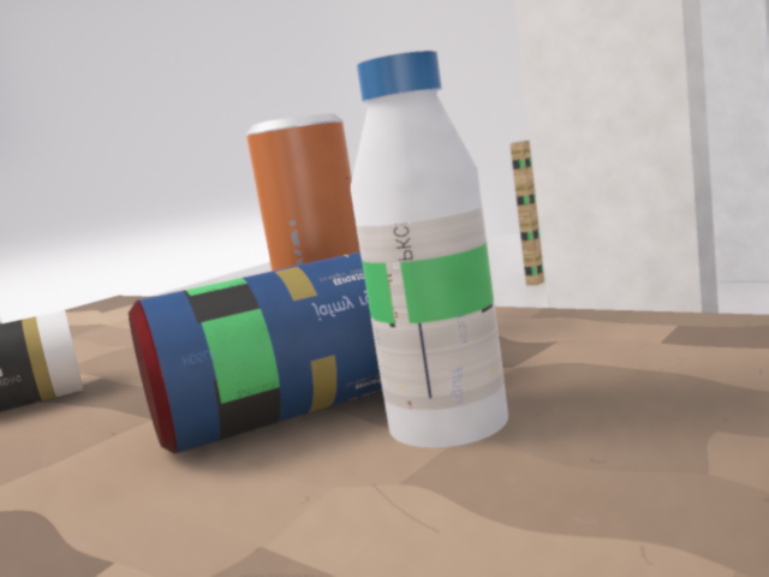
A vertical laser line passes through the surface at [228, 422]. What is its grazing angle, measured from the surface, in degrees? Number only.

36

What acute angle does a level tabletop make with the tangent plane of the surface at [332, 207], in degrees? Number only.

90

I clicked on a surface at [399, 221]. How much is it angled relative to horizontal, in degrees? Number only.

88

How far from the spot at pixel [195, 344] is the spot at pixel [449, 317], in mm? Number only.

99

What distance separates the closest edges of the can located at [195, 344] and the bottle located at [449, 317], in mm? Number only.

4

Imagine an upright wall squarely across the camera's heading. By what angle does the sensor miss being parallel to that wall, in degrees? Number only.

11

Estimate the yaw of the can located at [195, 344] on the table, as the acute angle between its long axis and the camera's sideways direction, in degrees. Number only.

25

